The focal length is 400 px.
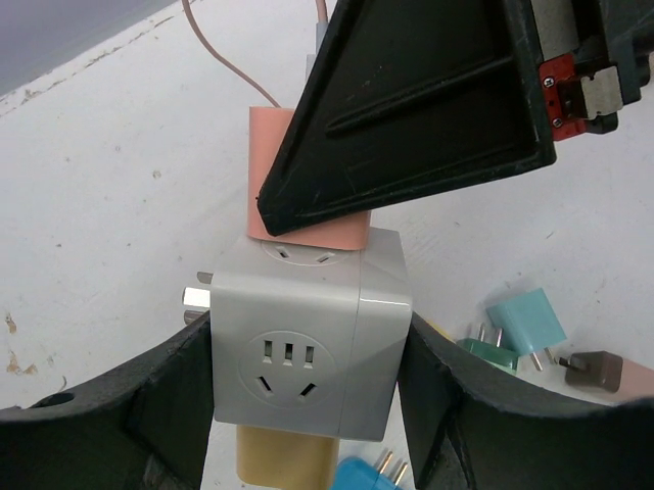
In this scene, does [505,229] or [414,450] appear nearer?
[414,450]

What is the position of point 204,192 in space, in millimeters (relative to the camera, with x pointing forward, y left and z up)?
(346, 112, 49)

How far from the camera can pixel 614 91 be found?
0.078 metres

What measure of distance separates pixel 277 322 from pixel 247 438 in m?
0.058

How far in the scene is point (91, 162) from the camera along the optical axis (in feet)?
1.152

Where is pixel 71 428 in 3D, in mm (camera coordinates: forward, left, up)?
(58, 39, -27)

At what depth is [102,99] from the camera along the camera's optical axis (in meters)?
0.372

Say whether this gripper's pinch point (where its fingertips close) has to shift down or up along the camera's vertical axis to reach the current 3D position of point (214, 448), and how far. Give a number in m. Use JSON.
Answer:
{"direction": "down", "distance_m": 0.120}

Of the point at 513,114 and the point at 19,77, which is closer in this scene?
the point at 513,114

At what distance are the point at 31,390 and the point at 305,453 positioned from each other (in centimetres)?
26.2

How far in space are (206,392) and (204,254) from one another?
0.724 feet

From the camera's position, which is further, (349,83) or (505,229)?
(505,229)

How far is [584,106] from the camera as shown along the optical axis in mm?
81

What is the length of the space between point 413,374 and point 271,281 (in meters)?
0.049

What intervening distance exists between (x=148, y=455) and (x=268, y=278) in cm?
5.2

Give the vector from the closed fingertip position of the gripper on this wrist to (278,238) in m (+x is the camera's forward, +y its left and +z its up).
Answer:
(-0.019, 0.010, 0.028)

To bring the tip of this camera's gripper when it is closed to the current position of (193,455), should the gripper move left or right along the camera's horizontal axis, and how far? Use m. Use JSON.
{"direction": "left", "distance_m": 0.030}

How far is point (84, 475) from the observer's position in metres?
0.061

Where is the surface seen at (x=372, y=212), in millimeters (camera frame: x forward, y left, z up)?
(344, -33, 31)

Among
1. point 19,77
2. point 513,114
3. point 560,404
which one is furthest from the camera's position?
point 19,77

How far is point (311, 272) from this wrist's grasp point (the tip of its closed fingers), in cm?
3.3

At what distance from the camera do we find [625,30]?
74mm

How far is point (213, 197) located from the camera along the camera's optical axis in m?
0.344

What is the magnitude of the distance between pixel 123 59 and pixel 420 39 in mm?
396

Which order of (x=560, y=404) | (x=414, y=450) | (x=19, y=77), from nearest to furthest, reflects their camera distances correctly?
(x=560, y=404)
(x=414, y=450)
(x=19, y=77)

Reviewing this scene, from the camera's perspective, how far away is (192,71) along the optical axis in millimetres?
385

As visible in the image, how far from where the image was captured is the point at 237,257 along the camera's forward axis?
12.4cm
